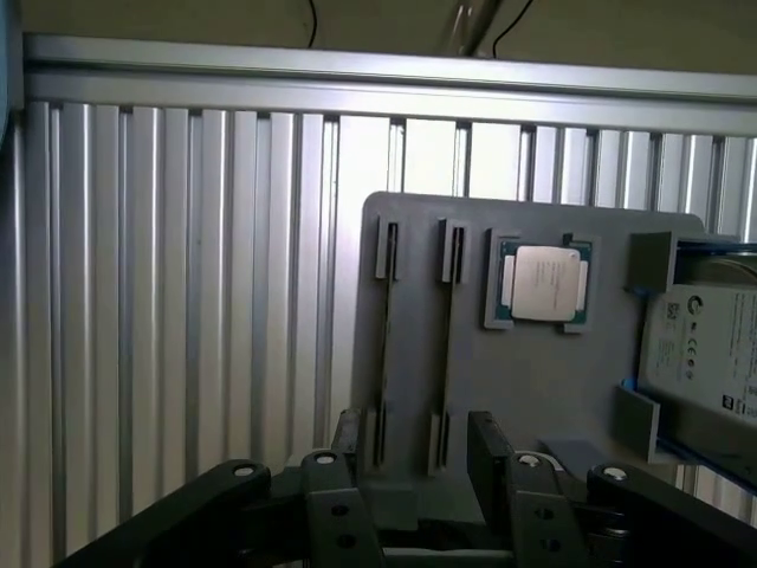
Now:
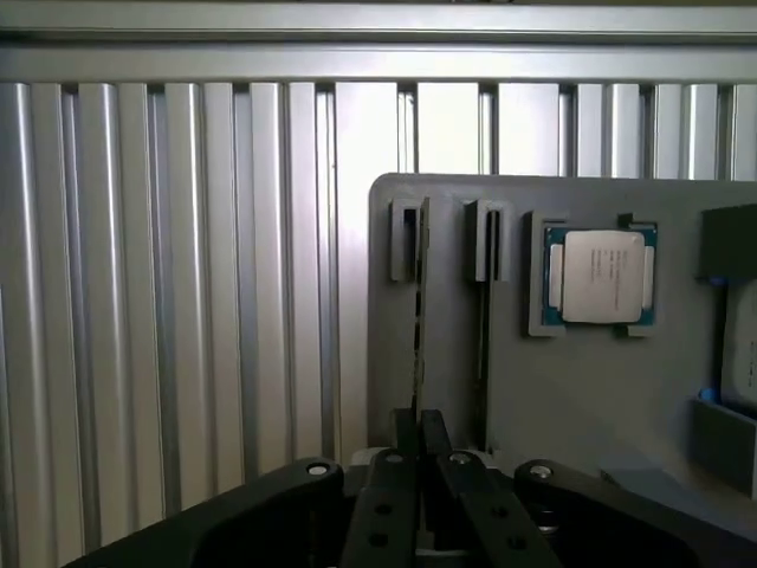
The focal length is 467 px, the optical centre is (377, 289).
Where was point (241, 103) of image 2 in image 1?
[262, 128]
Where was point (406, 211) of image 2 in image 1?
[390, 224]
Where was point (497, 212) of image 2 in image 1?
[461, 229]
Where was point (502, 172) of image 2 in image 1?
[471, 193]
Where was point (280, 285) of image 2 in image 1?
[287, 277]
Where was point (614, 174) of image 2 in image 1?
[562, 200]
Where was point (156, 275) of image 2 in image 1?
[187, 263]
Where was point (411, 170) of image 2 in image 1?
[397, 189]
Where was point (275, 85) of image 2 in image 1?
[290, 115]
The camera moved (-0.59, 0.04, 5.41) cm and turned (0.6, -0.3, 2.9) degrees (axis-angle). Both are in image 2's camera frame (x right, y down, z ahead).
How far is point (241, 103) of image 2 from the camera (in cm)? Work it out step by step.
Same point in image 1: (262, 128)
Lens distortion: small
Without the rotation = (262, 128) rotated by (-0.6, 0.3, -2.9) degrees = (257, 140)
Shift in y = 140 − 103 = 37 px
Pixels from centre = 140 − 289 = -149 px
Depth = (focal length × move down − pixels from centre × move ahead) ÷ shift = (467 × 0.04 − (-149) × 5.41) ÷ 37 = (18.68 − (-806.09)) ÷ 37 = 824.77 ÷ 37 = 22.3 cm
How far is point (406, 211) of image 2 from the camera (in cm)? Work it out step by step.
Same point in image 1: (390, 224)
Lens distortion: small
Without the rotation = (390, 224) rotated by (-0.6, 0.3, -2.9) degrees = (389, 228)
Shift in x = 389 − 406 = -17 px
Pixels from centre = 389 − 377 = 12 px
Depth = (focal length × move right − pixels from centre × move ahead) ÷ shift = (467 × (-0.59) − 12 × 5.41) ÷ (-17) = (-275.53 − 64.92) ÷ (-17) = -340.45 ÷ (-17) = 20.0 cm
